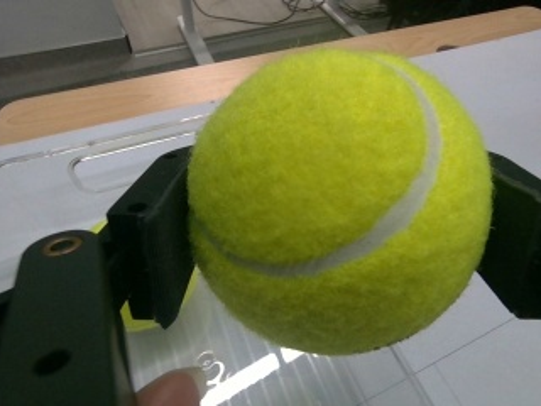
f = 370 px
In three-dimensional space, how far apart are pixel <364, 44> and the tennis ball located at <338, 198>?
50.4 cm
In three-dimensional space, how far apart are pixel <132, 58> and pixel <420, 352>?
179.3 cm
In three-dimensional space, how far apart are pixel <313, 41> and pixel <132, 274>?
197.3 cm
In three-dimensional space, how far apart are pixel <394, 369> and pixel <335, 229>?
18.7 cm
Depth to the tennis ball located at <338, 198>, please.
6.3 cm
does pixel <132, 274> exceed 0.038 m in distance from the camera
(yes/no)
yes
